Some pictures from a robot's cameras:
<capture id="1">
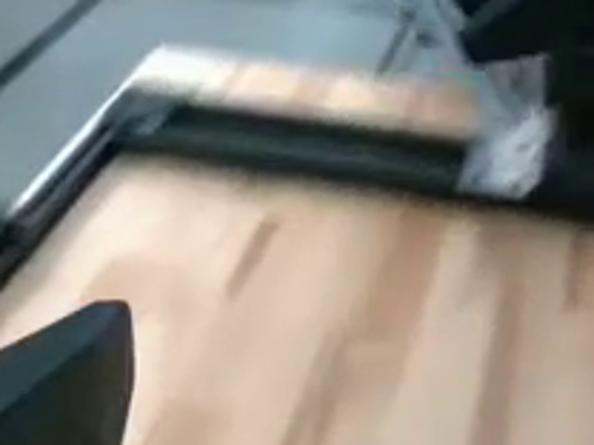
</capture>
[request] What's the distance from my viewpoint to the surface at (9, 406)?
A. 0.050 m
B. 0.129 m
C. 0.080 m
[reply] C
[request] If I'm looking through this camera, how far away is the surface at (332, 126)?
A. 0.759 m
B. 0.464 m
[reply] A
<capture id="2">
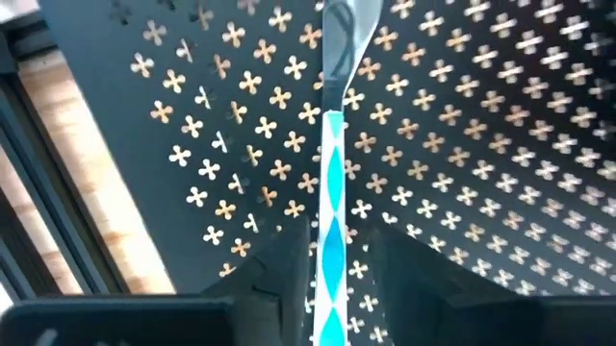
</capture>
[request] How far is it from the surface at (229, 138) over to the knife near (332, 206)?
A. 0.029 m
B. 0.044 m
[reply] B
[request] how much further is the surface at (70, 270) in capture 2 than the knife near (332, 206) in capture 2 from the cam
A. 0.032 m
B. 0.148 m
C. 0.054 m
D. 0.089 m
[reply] B
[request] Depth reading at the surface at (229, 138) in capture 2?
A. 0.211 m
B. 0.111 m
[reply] B
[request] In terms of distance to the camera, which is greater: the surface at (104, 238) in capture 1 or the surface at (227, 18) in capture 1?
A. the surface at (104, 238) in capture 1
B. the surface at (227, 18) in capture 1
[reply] B
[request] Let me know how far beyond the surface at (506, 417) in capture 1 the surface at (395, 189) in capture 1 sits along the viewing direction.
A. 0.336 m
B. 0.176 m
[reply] B
